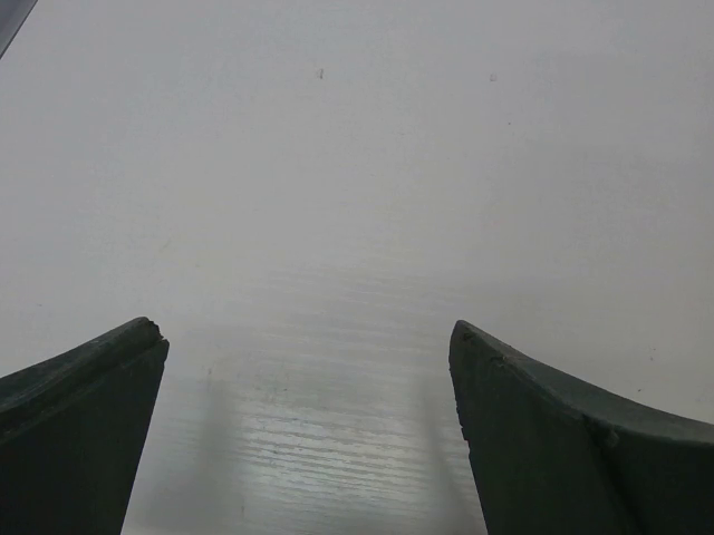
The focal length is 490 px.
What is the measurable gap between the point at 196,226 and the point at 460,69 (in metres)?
0.163

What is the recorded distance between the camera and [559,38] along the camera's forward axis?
0.277 m

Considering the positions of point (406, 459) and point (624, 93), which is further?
point (624, 93)

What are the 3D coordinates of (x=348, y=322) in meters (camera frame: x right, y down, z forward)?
(-0.004, 0.022, 0.195)

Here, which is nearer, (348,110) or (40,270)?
(40,270)

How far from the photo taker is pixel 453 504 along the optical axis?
165 millimetres

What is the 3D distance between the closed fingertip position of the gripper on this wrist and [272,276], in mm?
61

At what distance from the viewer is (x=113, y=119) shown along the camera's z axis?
248 millimetres

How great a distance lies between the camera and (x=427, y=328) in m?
0.195

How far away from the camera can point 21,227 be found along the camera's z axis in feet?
0.707

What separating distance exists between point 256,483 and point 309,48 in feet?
0.746

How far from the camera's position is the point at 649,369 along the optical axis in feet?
0.615

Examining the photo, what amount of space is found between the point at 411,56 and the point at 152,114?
0.473 feet

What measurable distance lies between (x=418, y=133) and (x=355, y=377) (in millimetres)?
127

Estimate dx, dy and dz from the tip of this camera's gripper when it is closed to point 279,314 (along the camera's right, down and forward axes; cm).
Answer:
(-1.5, 0.1, 4.8)

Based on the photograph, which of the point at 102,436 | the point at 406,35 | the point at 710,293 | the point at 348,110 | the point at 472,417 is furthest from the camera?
the point at 406,35

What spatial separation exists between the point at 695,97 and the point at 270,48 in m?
0.223

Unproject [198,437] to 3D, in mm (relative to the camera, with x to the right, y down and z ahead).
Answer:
(-59, 63, 173)

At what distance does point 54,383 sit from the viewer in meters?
0.086

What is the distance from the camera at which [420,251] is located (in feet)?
0.693

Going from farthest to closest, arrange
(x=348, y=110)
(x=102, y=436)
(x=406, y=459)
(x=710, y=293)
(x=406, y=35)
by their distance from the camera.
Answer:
(x=406, y=35) > (x=348, y=110) > (x=710, y=293) > (x=406, y=459) > (x=102, y=436)

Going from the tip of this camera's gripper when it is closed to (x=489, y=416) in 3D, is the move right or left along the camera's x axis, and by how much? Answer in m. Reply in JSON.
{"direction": "right", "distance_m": 0.048}

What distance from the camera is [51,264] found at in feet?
0.678

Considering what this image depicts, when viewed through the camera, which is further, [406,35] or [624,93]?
[406,35]

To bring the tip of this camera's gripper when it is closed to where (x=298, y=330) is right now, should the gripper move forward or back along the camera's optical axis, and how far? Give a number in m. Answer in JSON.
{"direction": "forward", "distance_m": 0.045}

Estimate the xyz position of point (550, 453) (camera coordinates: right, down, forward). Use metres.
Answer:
(0.034, 0.033, 0.089)

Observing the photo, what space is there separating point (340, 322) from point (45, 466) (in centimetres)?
12.6
